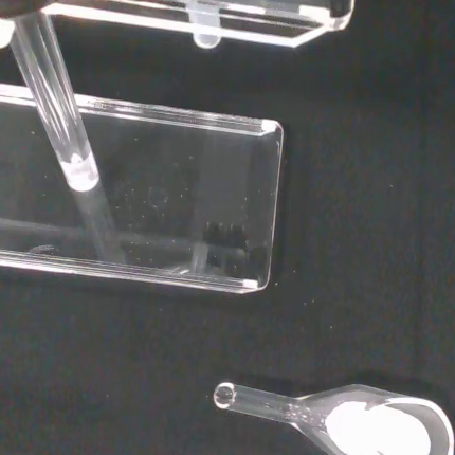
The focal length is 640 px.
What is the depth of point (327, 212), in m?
0.337
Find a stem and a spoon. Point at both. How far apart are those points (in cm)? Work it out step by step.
Stem: pixel (61, 125), depth ≈ 27.1 cm
Spoon: pixel (367, 433), depth ≈ 28.7 cm
Gap in the image plane ≈ 18.7 cm
Depth gap = 28.7 - 27.1 = 1.6 cm
Straight-line distance = √(gap in the image plane² + depth gap²) = √(18.7² + 1.6²) = 18.8 cm
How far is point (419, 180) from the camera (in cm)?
34.8
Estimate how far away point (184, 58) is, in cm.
36.8
